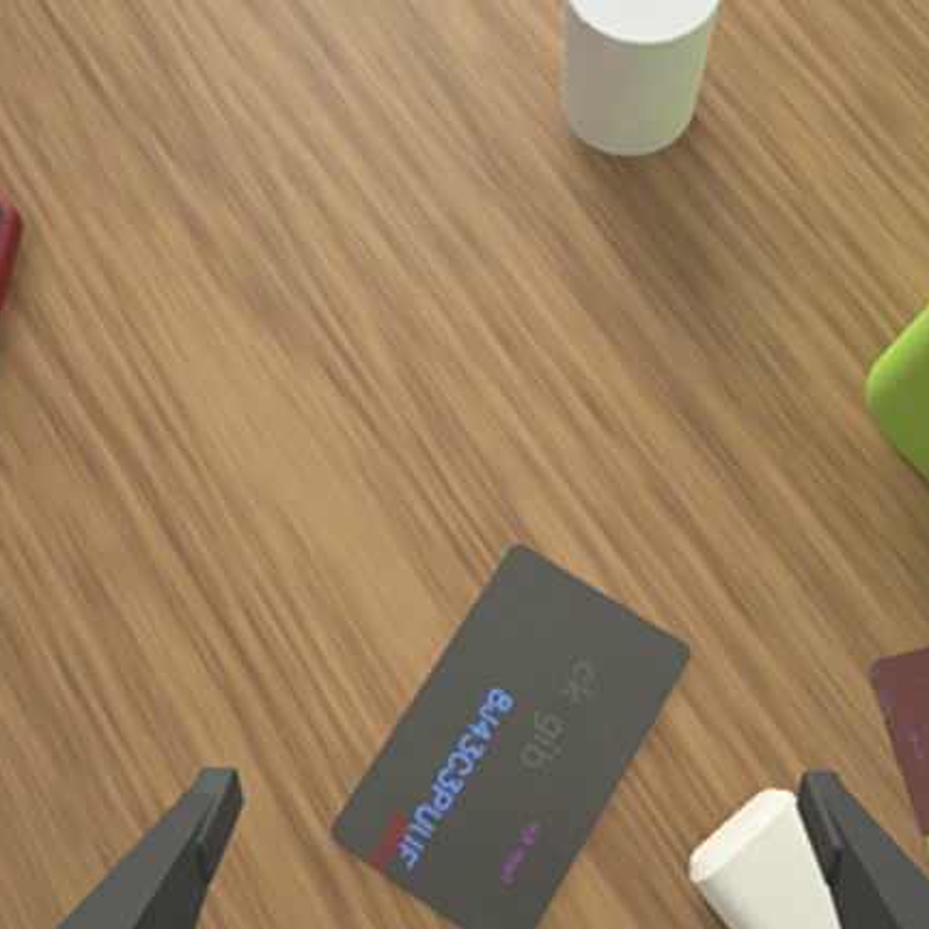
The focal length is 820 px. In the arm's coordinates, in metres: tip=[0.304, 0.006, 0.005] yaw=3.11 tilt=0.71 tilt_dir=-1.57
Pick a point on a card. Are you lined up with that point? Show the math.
Card: pixel (511, 751)
Spot straight below the gripper: (529, 761)
Error right in the image ≈ -0.005 m
Error up in the image ≈ 0.002 m
Image right, in the arm's axes = (cos(yaw), sin(yaw)) = (cos(3.11), sin(3.11)) = (-1.000, 0.032)
Image up, in the arm's axes = (-sin(yaw), cos(yaw)) = (-0.032, -1.000)
Move = error right · image right + error up · image up = -0.005 · (-1.000, 0.032) + 0.002 · (-0.032, -1.000) = (0.005, -0.002) m
Target = tip + move = (0.304, 0.006) + (0.005, -0.002) = (0.309, 0.004) m
Length of the move = √(0.005² + (-0.002)²) = 0.005 m
Lined up (within 0.02 m)? 0.005 < 0.02, so yes
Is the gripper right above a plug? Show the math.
Plug: pixel (774, 895)
Spot straight below the gripper: (529, 761)
Error right in the image ≈ 0.054 m
Error up in the image ≈ -0.026 m
Image right, in the arm's axes = (cos(yaw), sin(yaw)) = (cos(3.11), sin(3.11)) = (-1.000, 0.032)
Image up, in the arm's axes = (-sin(yaw), cos(yaw)) = (-0.032, -1.000)
Move = error right · image right + error up · image up = 0.054 · (-1.000, 0.032) + (-0.026) · (-0.032, -1.000) = (-0.053, 0.028) m
Target = tip + move = (0.304, 0.006) + (-0.053, 0.028) = (0.251, 0.034) m
Length of the move = √((-0.053)² + 0.028²) = 0.060 m
Lined up (within 0.02 m)? 0.060 ≥ 0.02, so no
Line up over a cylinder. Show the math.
Cylinder: pixel (634, 70)
Spot straight below the gripper: (529, 761)
Error right in the image ≈ 0.026 m
Error up in the image ≈ 0.172 m
Image right, in the arm's axes = (cos(yaw), sin(yaw)) = (cos(3.11), sin(3.11)) = (-1.000, 0.032)
Image up, in the arm's axes = (-sin(yaw), cos(yaw)) = (-0.032, -1.000)
Move = error right · image right + error up · image up = 0.026 · (-1.000, 0.032) + 0.172 · (-0.032, -1.000) = (-0.032, -0.171) m
Target = tip + move = (0.304, 0.006) + (-0.032, -0.171) = (0.272, -0.165) m
Length of the move = √((-0.032)² + (-0.171)²) = 0.174 m
Lined up before the move (within 0.02 m)? 0.174 ≥ 0.02, so no
